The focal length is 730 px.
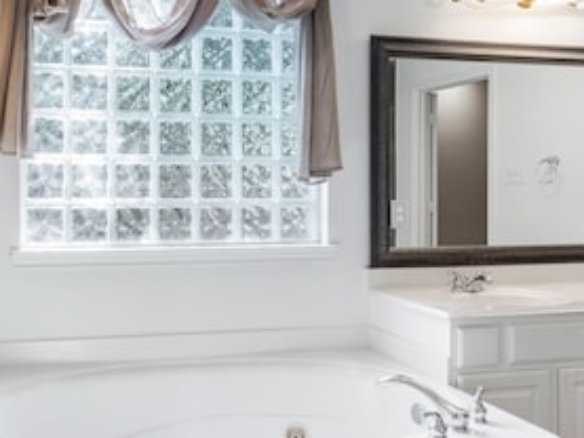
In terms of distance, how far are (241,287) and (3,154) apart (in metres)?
1.08

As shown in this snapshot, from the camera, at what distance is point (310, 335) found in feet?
10.1

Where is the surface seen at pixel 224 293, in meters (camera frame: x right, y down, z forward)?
(-0.28, 0.30, 2.93)

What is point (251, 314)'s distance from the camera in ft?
9.78

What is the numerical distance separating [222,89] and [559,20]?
1.60 meters

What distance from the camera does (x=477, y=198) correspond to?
11.1 feet

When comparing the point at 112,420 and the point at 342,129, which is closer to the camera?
the point at 112,420

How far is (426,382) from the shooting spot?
8.94 ft

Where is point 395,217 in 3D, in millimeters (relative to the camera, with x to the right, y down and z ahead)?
(410, -7, 3193)

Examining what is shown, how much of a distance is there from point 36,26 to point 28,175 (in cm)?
56

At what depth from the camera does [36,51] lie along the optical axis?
8.70 feet

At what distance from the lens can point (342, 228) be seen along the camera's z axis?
3.11 m

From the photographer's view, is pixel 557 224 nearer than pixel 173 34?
No

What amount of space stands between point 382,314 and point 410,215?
437 millimetres

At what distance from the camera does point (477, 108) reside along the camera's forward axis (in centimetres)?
339

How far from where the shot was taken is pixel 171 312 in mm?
2846

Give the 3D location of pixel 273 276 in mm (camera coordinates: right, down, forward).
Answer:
(-87, 234, 3010)

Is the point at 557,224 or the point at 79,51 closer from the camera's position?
the point at 79,51

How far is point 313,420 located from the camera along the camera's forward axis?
9.26 feet

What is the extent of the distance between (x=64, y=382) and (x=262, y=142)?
1.26 metres

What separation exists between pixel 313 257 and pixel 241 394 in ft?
2.08
